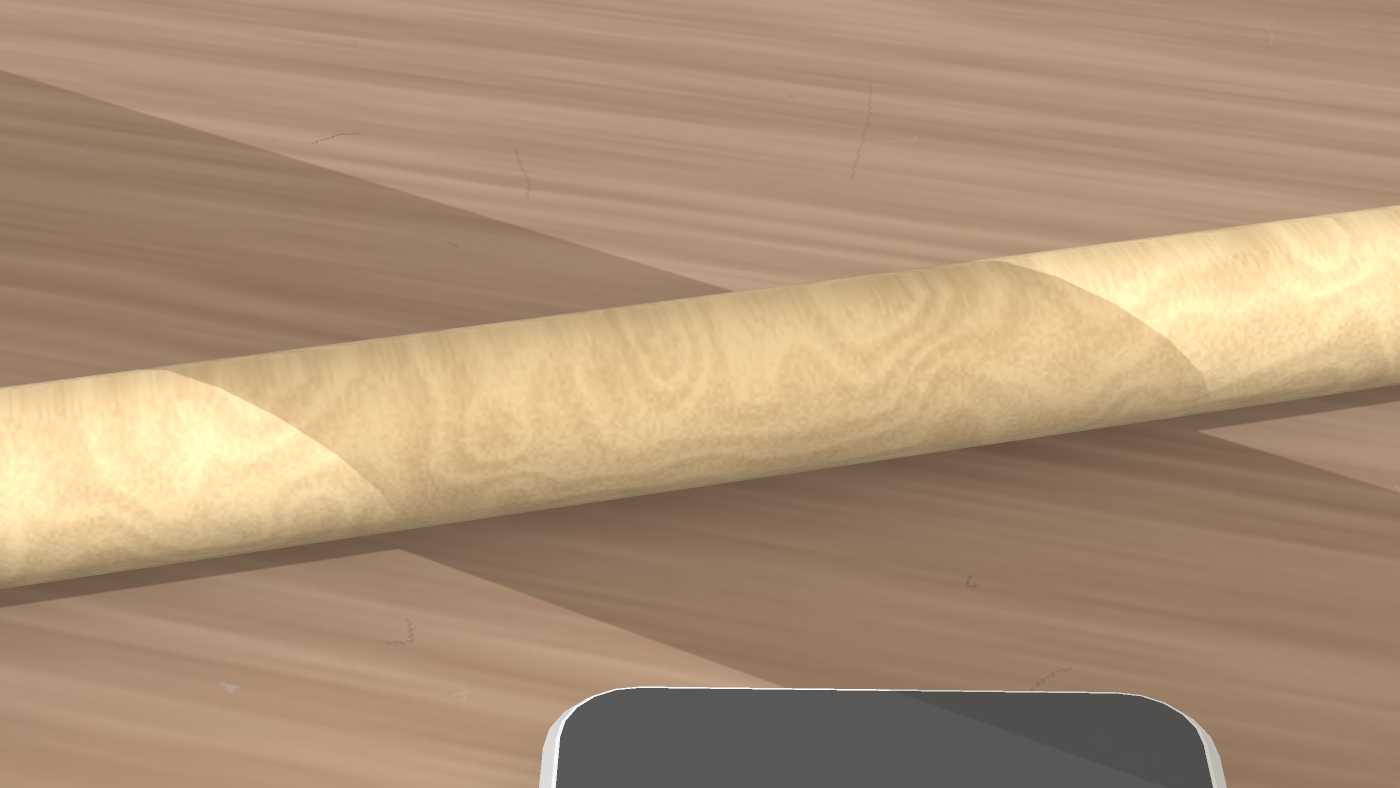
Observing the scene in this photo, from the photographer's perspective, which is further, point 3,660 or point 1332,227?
point 1332,227

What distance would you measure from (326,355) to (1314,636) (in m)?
0.128

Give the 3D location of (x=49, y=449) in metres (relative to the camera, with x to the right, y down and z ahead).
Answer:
(-0.079, 0.007, 0.316)

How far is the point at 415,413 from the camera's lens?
32.5 cm

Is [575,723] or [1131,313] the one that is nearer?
[575,723]

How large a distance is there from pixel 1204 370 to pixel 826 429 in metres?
0.053

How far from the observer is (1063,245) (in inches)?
15.86

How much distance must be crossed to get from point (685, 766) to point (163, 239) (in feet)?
0.506

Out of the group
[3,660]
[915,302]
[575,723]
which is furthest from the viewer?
[915,302]

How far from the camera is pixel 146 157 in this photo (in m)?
0.426

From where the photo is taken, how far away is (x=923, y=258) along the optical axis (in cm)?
39.9

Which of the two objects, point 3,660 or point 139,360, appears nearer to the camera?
point 3,660

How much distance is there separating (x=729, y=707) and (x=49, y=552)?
87mm

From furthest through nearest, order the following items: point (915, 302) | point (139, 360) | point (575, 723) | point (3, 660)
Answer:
point (139, 360), point (915, 302), point (3, 660), point (575, 723)

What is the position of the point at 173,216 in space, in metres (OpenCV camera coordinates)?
(-0.083, -0.028, 0.409)

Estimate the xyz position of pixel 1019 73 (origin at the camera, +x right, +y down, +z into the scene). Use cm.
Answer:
(5.5, -5.5, 45.2)

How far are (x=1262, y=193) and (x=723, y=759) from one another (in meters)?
0.170

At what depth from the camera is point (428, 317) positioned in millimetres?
385

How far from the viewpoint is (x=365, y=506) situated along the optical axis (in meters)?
0.326

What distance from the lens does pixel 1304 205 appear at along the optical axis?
0.414m

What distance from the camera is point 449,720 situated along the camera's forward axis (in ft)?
1.015

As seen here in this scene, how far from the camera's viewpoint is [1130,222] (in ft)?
1.341

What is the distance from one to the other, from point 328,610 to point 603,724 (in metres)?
0.048
